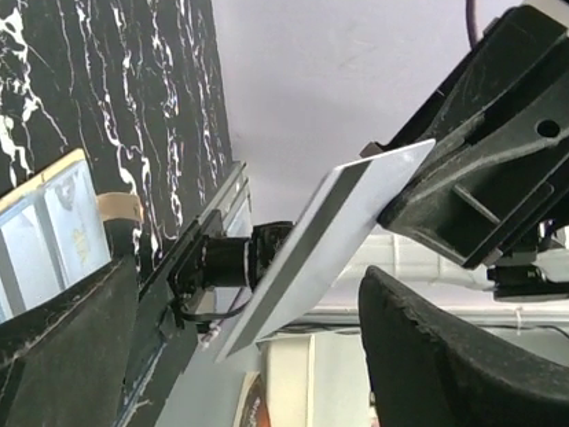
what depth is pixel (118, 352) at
12.9 centimeters
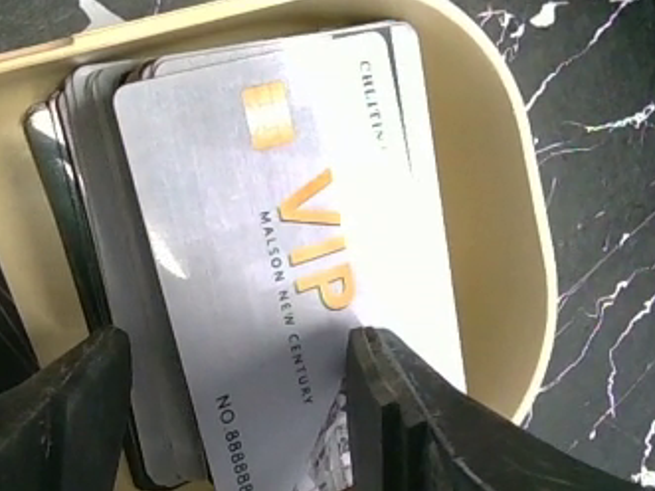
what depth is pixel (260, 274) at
14.1 centimeters
